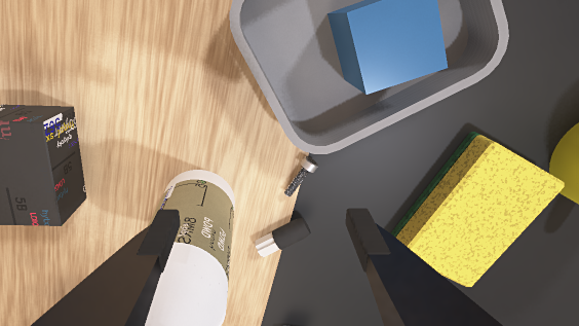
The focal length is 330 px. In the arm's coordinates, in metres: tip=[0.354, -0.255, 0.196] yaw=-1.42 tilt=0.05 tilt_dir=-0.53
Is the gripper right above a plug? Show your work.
Plug: pixel (282, 237)
Going straight down, the gripper lands at: (256, 127)
Gap right in the image ≈ 0.017 m
Gap up in the image ≈ -0.079 m
Image right, in the arm's axes = (cos(yaw), sin(yaw)) = (cos(-1.42), sin(-1.42)) = (0.150, -0.989)
Image up, in the arm's axes = (-sin(yaw), cos(yaw)) = (0.989, 0.150)
Move = gap right · image right + gap up · image up = 0.017 · (0.150, -0.989) + (-0.079) · (0.989, 0.150) = (-0.076, -0.029) m
Goal = tip + move = (0.354, -0.255) + (-0.076, -0.029) = (0.278, -0.284) m
Distance to move = √((-0.076)² + (-0.029)²) = 0.081 m
Lined up (within 0.02 m)? 0.081 ≥ 0.02, so no
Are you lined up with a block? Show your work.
Block: pixel (389, 38)
Going straight down, the gripper lands at: (256, 127)
Gap right in the image ≈ 0.065 m
Gap up in the image ≈ 0.060 m
Image right, in the arm's axes = (cos(yaw), sin(yaw)) = (cos(-1.42), sin(-1.42)) = (0.150, -0.989)
Image up, in the arm's axes = (-sin(yaw), cos(yaw)) = (0.989, 0.150)
Move = gap right · image right + gap up · image up = 0.065 · (0.150, -0.989) + 0.060 · (0.989, 0.150) = (0.069, -0.055) m
Goal = tip + move = (0.354, -0.255) + (0.069, -0.055) = (0.423, -0.310) m
Distance to move = √(0.069² + (-0.055)²) = 0.088 m
Lined up (within 0.02 m)? 0.088 ≥ 0.02, so no
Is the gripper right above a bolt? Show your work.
Bolt: pixel (306, 167)
Going straight down, the gripper lands at: (256, 127)
Gap right in the image ≈ 0.033 m
Gap up in the image ≈ -0.024 m
Image right, in the arm's axes = (cos(yaw), sin(yaw)) = (cos(-1.42), sin(-1.42)) = (0.150, -0.989)
Image up, in the arm's axes = (-sin(yaw), cos(yaw)) = (0.989, 0.150)
Move = gap right · image right + gap up · image up = 0.033 · (0.150, -0.989) + (-0.024) · (0.989, 0.150) = (-0.019, -0.036) m
Goal = tip + move = (0.354, -0.255) + (-0.019, -0.036) = (0.335, -0.291) m
Distance to move = √((-0.019)² + (-0.036)²) = 0.041 m
Lined up (within 0.02 m)? 0.041 ≥ 0.02, so no
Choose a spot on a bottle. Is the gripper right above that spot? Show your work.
Bottle: pixel (190, 276)
Going straight down, the gripper lands at: (256, 127)
Gap right in the image ≈ -0.031 m
Gap up in the image ≈ -0.035 m
Image right, in the arm's axes = (cos(yaw), sin(yaw)) = (cos(-1.42), sin(-1.42)) = (0.150, -0.989)
Image up, in the arm's axes = (-sin(yaw), cos(yaw)) = (0.989, 0.150)
Move = gap right · image right + gap up · image up = -0.031 · (0.150, -0.989) + (-0.035) · (0.989, 0.150) = (-0.039, 0.025) m
Goal = tip + move = (0.354, -0.255) + (-0.039, 0.025) = (0.315, -0.230) m
Distance to move = √((-0.039)² + 0.025²) = 0.046 m
Lined up (within 0.02 m)? 0.046 ≥ 0.02, so no
